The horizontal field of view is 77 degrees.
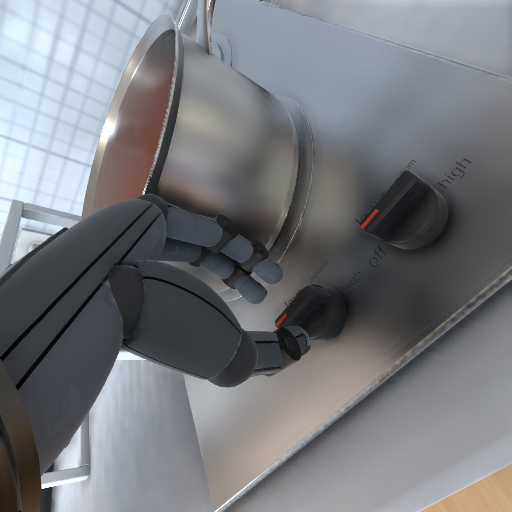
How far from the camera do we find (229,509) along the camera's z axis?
216mm

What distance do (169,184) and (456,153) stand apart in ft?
0.436

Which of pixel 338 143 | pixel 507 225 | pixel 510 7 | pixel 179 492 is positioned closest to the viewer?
pixel 507 225

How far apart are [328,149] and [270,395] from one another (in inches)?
6.24

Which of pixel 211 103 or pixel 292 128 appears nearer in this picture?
pixel 211 103

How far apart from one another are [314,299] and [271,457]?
10.3 cm

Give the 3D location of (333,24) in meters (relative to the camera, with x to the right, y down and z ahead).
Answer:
(0.054, -0.162, 0.224)

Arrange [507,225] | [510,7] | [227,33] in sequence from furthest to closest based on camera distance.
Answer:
[227,33] > [510,7] > [507,225]

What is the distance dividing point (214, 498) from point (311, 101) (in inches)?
11.16

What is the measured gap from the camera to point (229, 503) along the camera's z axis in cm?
20.9

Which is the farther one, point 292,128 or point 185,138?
point 292,128

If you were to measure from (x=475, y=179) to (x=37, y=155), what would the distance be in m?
0.641

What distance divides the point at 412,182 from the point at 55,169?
24.71 inches

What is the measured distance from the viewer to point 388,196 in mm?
133

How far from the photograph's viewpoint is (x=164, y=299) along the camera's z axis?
0.078 m

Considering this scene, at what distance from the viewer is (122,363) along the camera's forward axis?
431mm

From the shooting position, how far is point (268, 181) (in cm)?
19.1

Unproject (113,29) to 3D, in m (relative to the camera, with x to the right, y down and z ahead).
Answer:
(-0.212, -0.338, 0.476)

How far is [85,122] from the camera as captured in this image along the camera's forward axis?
54.2 centimetres

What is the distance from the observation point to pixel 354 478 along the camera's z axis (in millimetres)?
154

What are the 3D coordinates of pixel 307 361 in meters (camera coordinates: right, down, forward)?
(0.029, 0.060, 0.181)

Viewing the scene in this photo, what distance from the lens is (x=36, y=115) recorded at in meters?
0.511

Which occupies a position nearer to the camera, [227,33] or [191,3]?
[227,33]
